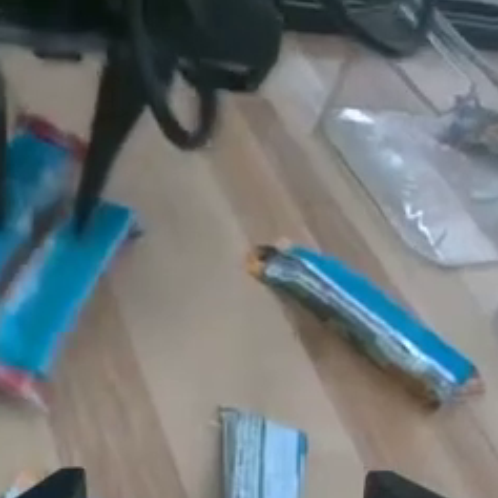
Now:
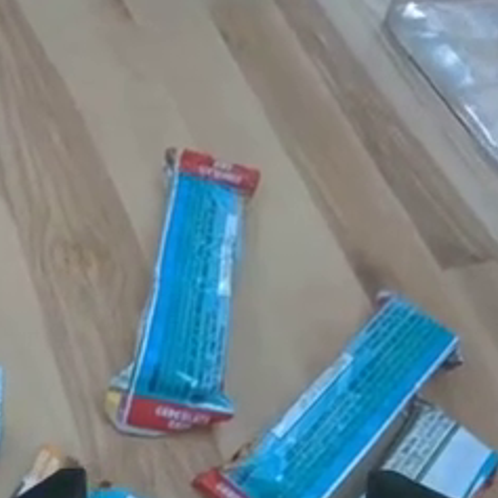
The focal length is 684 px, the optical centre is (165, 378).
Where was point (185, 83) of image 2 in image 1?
[156, 166]
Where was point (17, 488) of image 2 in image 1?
out of view
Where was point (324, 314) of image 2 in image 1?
[269, 365]
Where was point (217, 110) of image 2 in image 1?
[183, 191]
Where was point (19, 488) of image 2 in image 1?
out of view
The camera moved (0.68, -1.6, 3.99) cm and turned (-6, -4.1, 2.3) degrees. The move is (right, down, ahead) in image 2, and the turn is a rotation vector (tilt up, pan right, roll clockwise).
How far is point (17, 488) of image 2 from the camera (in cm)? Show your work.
Same point in image 1: out of view, so can't triangulate
Depth by eye ~ 21.6 cm
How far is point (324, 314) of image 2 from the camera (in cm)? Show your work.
Same point in image 1: (269, 365)
Lens distortion: small
Without the rotation = (269, 365) rotated by (6, 4.1, -2.3) degrees = (319, 287)
Shift in y = 287 - 314 = -27 px
Pixels from centre = 287 - 378 = -91 px
Depth = (focal length * move down - pixels from centre * move ahead) / shift = (684 * (-1.6) - (-91) * 3.99) / (-27) = (-1094.4 - (-363.09)) / (-27) = -731.31 / (-27) = 27.1 cm
